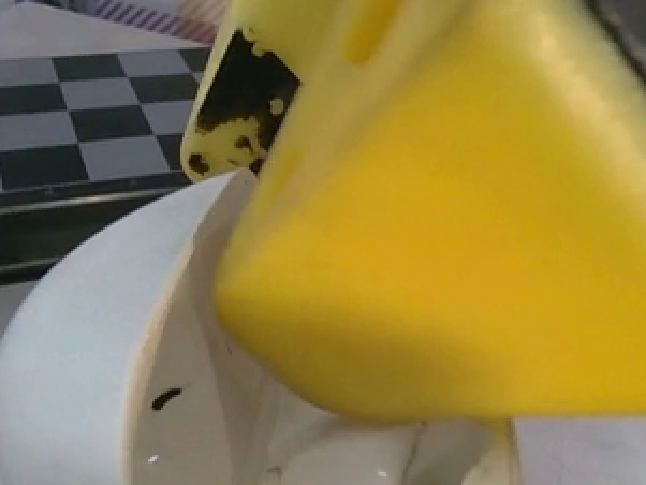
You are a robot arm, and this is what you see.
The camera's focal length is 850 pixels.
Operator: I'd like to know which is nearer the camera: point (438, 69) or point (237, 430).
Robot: point (438, 69)
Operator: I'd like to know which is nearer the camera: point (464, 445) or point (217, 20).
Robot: point (464, 445)
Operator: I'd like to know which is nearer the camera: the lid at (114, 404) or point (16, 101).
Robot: lid at (114, 404)
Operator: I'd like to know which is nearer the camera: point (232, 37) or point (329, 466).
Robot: point (329, 466)
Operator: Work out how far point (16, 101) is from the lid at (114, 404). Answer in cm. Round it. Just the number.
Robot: 47
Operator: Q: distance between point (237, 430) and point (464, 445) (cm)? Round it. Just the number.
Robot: 2
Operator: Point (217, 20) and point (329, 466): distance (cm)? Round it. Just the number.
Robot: 75
